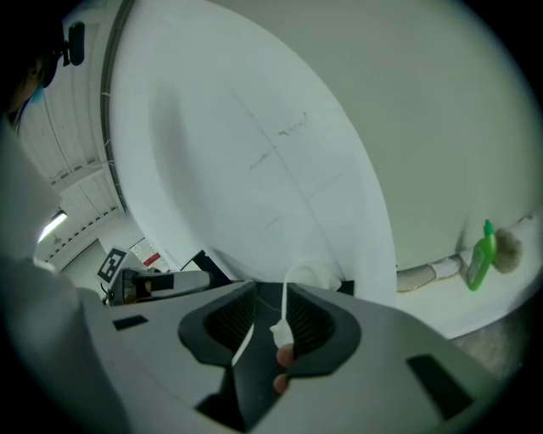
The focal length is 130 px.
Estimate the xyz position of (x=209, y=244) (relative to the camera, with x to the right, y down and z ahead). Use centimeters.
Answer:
(-20.8, 9.2, 40.4)

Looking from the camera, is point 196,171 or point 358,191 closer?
point 358,191

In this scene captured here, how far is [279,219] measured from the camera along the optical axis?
0.714 feet

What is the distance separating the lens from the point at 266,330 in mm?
215

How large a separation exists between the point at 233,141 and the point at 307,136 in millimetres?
115

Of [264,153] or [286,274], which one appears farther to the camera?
[286,274]

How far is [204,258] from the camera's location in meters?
0.384

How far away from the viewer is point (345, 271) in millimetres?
206

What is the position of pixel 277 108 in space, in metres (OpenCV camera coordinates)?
(0.008, -0.134, 0.129)

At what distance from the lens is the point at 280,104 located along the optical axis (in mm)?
125

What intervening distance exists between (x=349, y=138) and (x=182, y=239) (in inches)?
27.35

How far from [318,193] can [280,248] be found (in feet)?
0.455

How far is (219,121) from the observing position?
0.563ft

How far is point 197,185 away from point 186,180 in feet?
0.169

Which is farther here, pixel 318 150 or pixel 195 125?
pixel 195 125

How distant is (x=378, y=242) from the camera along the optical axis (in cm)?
15.3

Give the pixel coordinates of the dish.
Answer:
[310, 276]

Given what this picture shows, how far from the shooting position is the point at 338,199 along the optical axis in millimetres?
155
